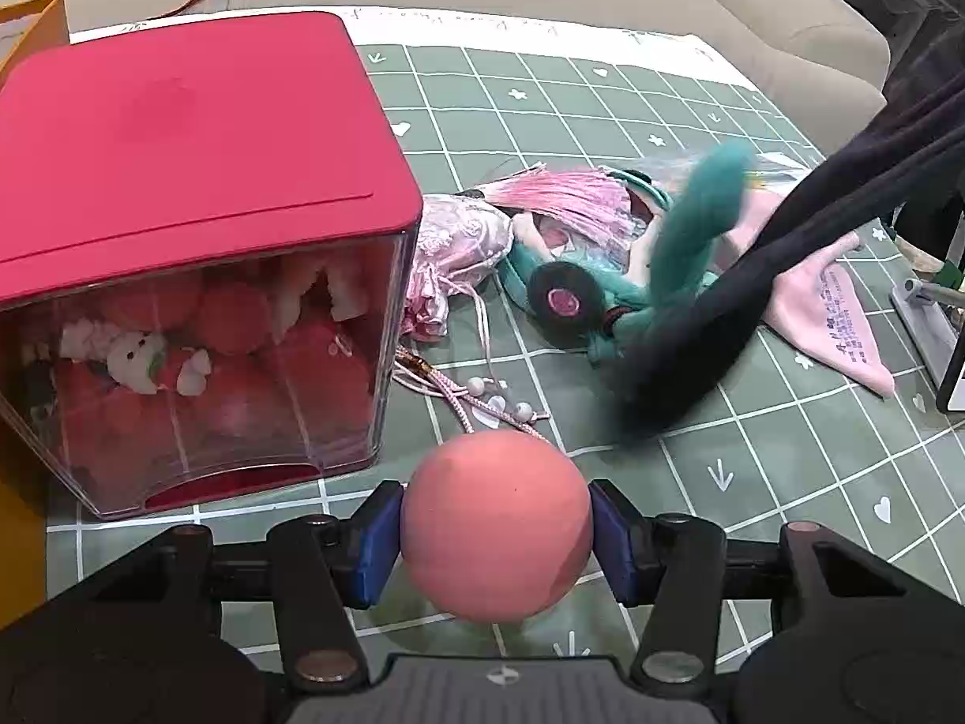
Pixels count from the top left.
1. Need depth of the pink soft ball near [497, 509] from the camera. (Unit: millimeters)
Approximately 116 millimeters
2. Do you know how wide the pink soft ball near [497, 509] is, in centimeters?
Approximately 4.0 centimeters
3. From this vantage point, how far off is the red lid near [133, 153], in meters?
Approximately 0.110 meters
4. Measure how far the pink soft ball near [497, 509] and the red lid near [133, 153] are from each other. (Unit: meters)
Approximately 0.114 meters
